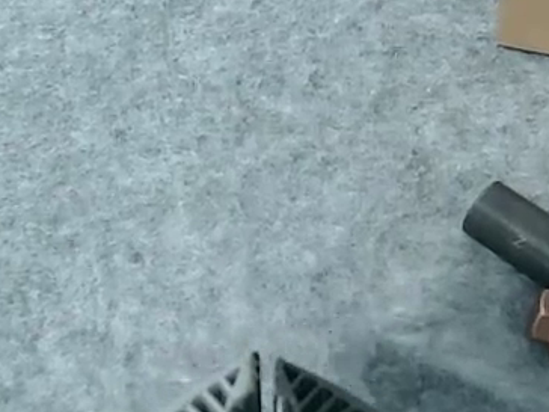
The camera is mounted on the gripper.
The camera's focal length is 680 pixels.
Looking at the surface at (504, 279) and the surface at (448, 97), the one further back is the surface at (448, 97).
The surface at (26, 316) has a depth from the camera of 19.6 cm.
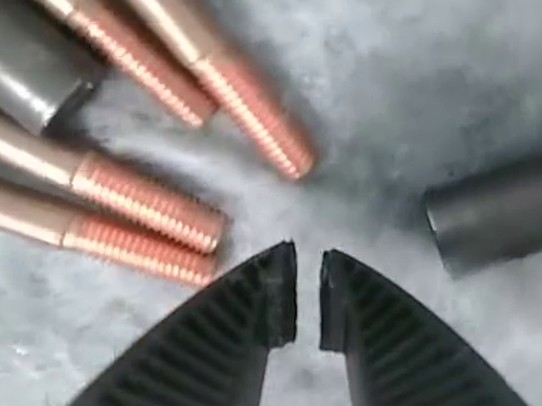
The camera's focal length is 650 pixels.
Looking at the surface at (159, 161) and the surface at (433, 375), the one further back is the surface at (159, 161).
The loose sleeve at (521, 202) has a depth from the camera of 12.2 cm.
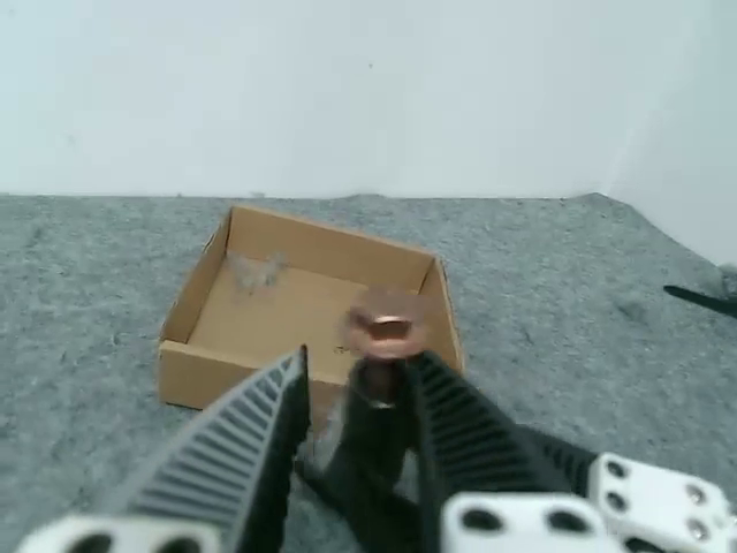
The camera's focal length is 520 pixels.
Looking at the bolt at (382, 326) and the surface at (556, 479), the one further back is the bolt at (382, 326).
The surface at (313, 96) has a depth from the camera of 52.9 cm.
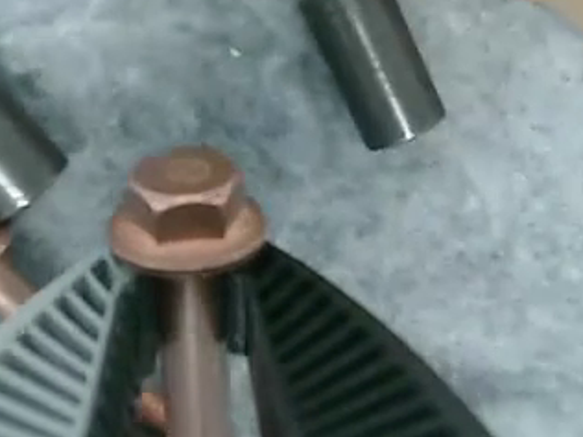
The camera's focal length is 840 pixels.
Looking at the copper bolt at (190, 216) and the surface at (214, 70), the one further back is the surface at (214, 70).
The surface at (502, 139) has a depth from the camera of 17.9 cm.
